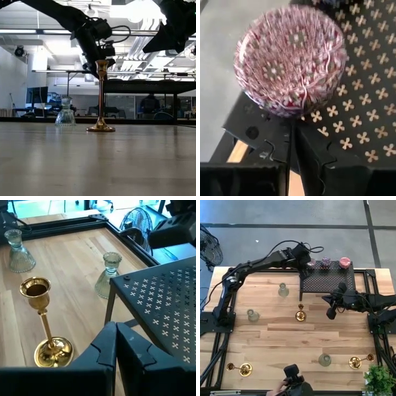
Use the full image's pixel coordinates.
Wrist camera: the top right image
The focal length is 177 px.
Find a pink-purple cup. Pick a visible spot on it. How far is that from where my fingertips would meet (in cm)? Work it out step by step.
Where the fingertips would meet: pixel (292, 130), depth ≈ 11.0 cm
Pink-purple cup: pixel (288, 60), depth ≈ 8.0 cm
Forward = object depth - fingertip depth = 8.0 - 11.0 = -3.0 cm
Right of the fingertips ≈ -0.5 cm
Down from the fingertips ≈ -3.7 cm
Total distance = sqrt(forward^2 + right^2 + down^2) = sqrt((-3.0)^2 + (-0.5)^2 + (-3.7)^2) = 4.8 cm
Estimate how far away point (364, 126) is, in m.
0.100
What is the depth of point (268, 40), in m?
0.081
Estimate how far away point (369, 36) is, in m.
0.110
